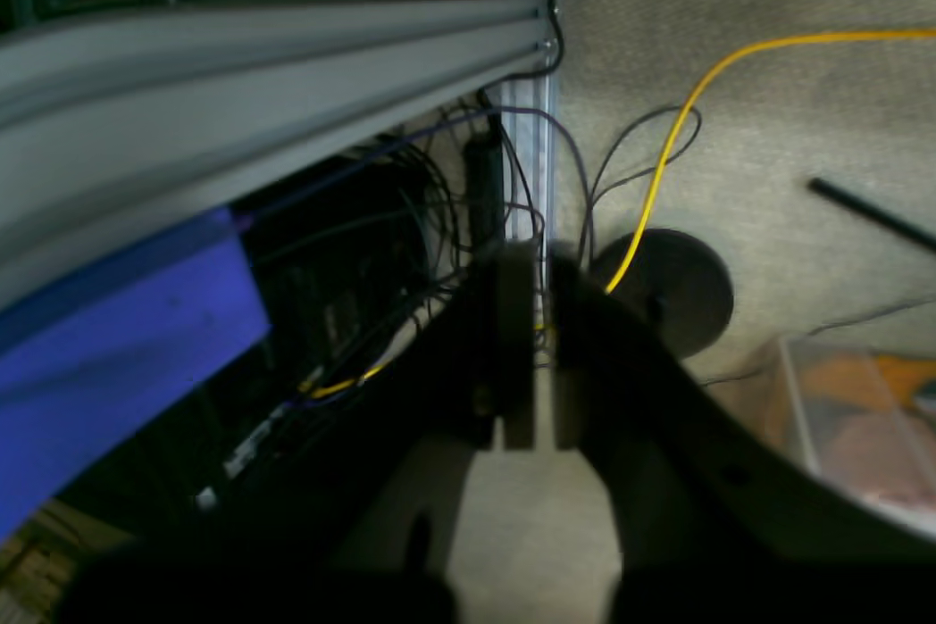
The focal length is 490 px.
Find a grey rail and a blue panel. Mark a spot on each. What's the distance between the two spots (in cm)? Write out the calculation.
Grey rail: pixel (232, 88), depth ≈ 17.8 cm
Blue panel: pixel (98, 355), depth ≈ 13.1 cm
Difference across the image ≈ 9.3 cm
Depth difference = 17.8 - 13.1 = 4.7 cm
Straight-line distance = √(difference across the image² + depth difference²) = √(9.3² + 4.7²) = 10.4 cm
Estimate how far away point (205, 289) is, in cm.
15.8
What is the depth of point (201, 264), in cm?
15.5
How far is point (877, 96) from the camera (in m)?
0.53
